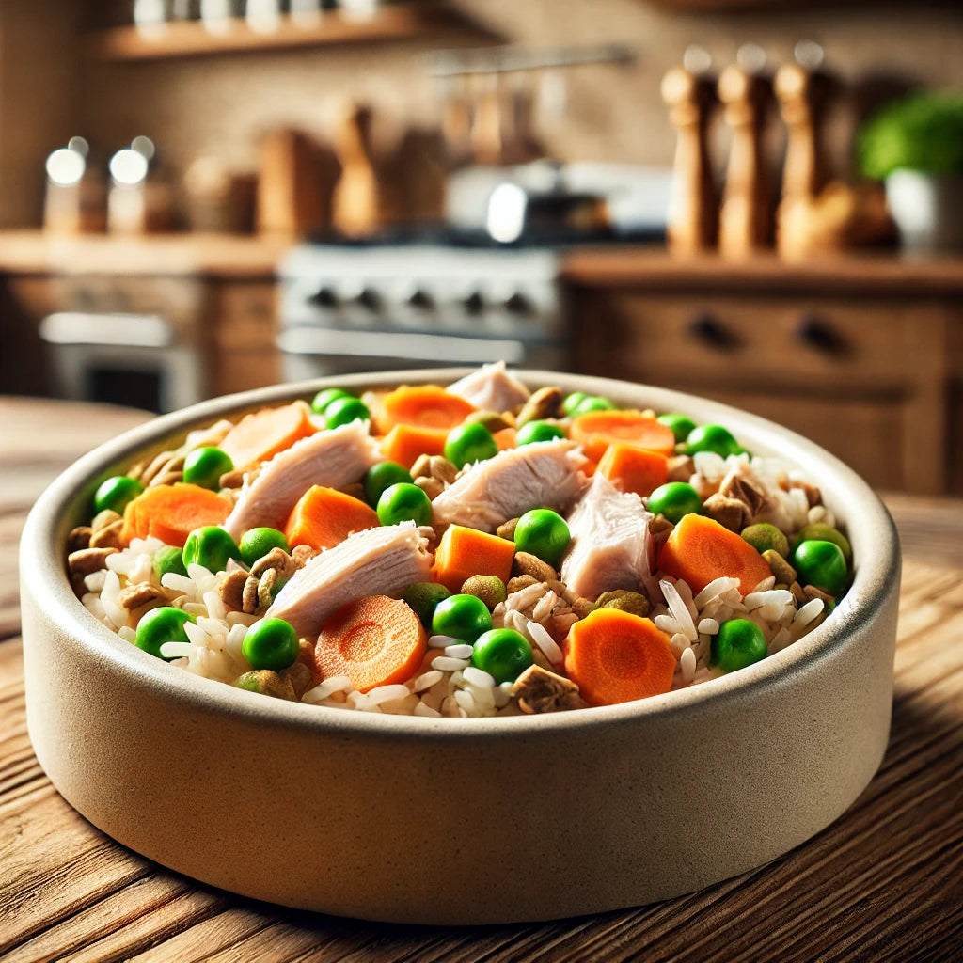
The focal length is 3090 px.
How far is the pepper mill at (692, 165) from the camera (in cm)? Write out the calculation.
Edge pixels: (687, 51), (696, 255)
True span ≈ 10.6 cm
Span in the image = √((696 - 687)² + (255 - 51)²) = 204 px
Depth = focal length · true span / span in the image = 3090 · 10.6 / 204 = 160.6 cm
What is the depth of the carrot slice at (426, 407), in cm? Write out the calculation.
Edge pixels: (380, 409), (474, 407)
True span ≈ 1.9 cm
Span in the image = √((474 - 380)² + (409 - 407)²) = 94 px
Depth = focal length · true span / span in the image = 3090 · 1.9 / 94 = 62.5 cm
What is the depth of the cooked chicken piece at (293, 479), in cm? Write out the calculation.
Edge pixels: (224, 527), (373, 438)
True span ≈ 3.3 cm
Span in the image = √((373 - 224)² + (527 - 438)²) = 174 px
Depth = focal length · true span / span in the image = 3090 · 3.3 / 174 = 58.6 cm
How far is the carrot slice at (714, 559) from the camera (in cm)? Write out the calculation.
Edge pixels: (670, 532), (755, 590)
True span ≈ 1.9 cm
Span in the image = √((755 - 670)² + (590 - 532)²) = 103 px
Depth = focal length · true span / span in the image = 3090 · 1.9 / 103 = 57.0 cm
